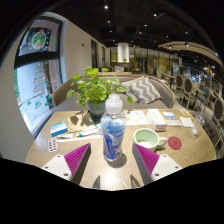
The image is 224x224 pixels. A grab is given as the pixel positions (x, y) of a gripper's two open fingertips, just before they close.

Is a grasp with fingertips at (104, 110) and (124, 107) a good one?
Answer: Yes

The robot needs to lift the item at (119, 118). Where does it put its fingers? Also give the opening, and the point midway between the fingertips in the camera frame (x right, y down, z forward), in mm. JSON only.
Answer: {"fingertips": [[101, 105], [123, 112]], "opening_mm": 65, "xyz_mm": [-2, -6, 206]}

